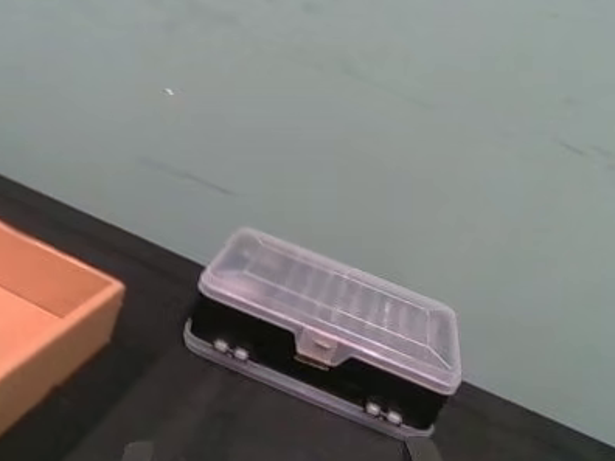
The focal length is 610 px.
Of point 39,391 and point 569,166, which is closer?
point 39,391

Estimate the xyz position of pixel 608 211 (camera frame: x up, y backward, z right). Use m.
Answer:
(0.018, -0.642, 0.294)

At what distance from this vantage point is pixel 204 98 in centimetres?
70.4

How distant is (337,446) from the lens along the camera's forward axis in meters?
0.335

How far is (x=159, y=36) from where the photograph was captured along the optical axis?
69.2 centimetres

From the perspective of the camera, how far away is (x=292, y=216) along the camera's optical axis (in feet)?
2.382

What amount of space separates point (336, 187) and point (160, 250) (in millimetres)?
291

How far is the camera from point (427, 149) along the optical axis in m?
0.663

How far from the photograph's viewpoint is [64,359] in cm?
28.9

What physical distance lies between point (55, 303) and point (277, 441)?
5.88 inches

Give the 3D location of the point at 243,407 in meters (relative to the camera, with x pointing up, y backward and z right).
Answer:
(-0.098, -0.333, -0.036)

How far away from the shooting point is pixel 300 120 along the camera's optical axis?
685mm

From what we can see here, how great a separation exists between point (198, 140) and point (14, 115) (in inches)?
10.51

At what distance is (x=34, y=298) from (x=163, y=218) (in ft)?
1.412

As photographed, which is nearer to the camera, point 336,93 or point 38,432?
point 38,432

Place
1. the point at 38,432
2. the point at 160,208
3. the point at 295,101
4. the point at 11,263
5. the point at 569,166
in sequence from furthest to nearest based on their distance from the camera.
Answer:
the point at 160,208 > the point at 295,101 > the point at 569,166 > the point at 11,263 > the point at 38,432

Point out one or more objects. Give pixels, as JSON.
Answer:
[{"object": "clear-lidded black organiser case", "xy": [326, 328]}]

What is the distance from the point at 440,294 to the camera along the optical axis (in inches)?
28.08
